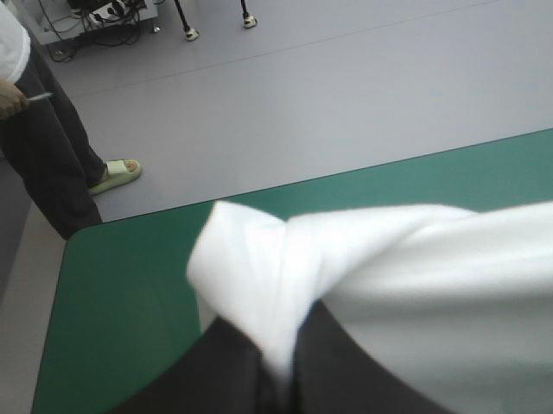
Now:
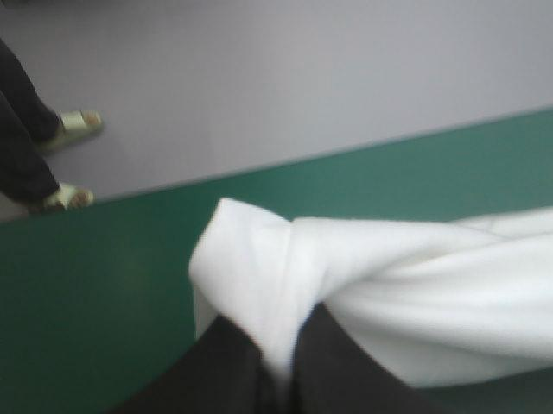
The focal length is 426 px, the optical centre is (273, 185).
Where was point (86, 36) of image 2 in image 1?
[129, 96]
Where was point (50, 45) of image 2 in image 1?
[97, 103]
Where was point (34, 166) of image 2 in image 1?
[86, 203]
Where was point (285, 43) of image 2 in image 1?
[303, 99]
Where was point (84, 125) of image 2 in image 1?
[125, 170]
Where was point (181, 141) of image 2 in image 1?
[211, 183]
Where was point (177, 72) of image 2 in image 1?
[208, 125]
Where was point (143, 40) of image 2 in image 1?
[178, 98]
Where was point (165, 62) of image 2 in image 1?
[197, 116]
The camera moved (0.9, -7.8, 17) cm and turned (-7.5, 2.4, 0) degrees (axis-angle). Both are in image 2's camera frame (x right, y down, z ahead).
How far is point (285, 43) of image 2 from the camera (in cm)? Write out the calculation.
Match in image 1: (303, 99)
Lens distortion: small
With the camera's turn undone = (303, 99) rotated by (7.5, -2.4, 0) degrees = (286, 39)
Disparity in y = 39 - 43 = -4 px, too small to triangulate
Estimated depth: about 193.7 cm
